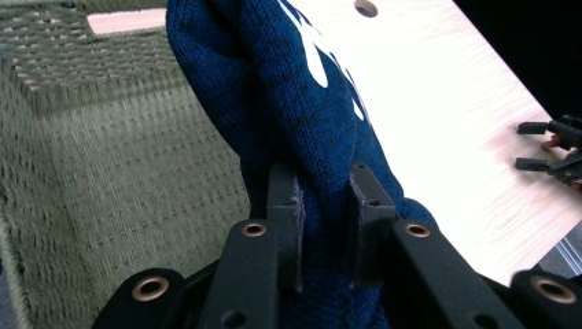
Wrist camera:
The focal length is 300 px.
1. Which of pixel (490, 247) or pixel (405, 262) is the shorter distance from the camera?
pixel (405, 262)
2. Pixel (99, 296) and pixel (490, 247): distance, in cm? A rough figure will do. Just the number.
49
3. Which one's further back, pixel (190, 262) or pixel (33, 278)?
pixel (190, 262)
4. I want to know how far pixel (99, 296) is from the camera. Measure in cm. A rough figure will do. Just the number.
27
